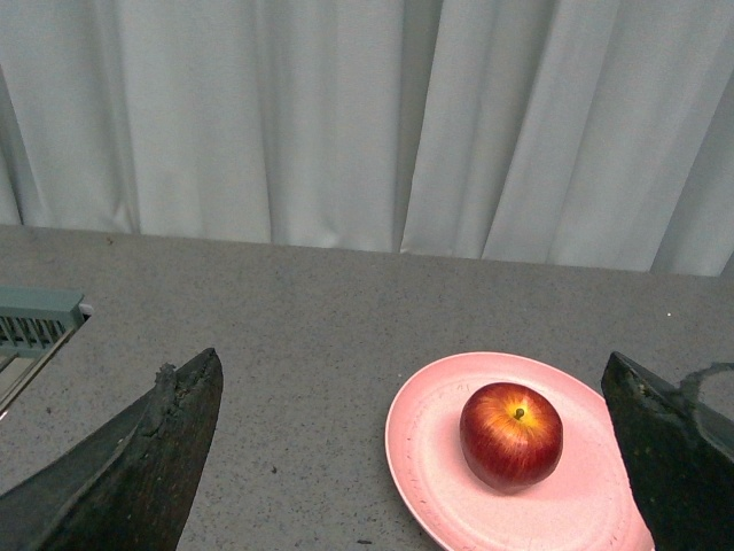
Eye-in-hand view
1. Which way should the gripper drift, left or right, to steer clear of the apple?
left
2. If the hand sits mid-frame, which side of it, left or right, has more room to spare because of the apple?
left
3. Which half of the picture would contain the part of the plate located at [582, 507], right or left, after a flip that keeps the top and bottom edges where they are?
left
